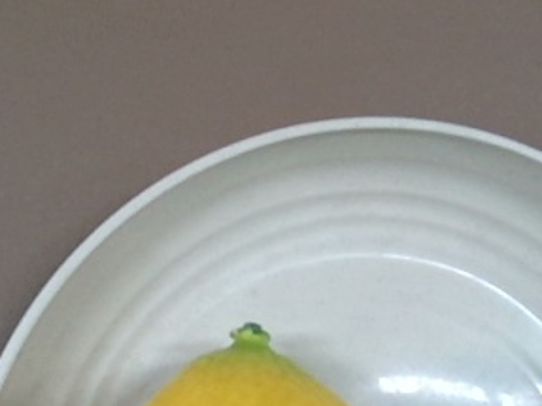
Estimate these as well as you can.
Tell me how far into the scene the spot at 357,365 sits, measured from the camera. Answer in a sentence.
The scene depth at the spot at 357,365 is 18.3 centimetres.
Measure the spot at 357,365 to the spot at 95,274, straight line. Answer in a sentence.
distance from the spot at 357,365 to the spot at 95,274 is roughly 6.9 centimetres
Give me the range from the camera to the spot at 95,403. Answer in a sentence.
Relative to the camera, the spot at 95,403 sits at a depth of 17.0 centimetres.
